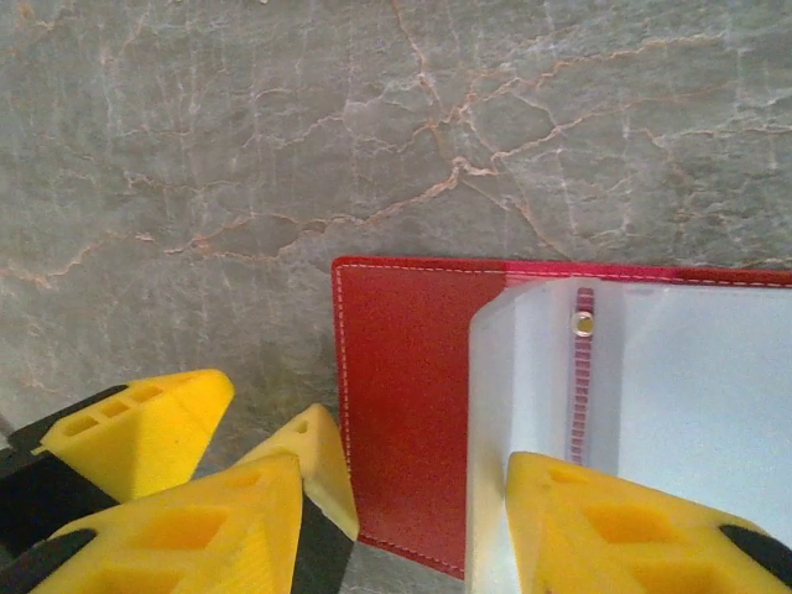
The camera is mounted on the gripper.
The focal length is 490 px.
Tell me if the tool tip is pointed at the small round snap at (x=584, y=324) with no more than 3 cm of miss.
No.
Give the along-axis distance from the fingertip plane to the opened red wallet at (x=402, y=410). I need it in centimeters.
6
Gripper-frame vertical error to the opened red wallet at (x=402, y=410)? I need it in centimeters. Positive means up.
-4
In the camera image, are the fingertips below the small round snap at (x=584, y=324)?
Yes.
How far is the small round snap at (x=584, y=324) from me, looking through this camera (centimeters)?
13
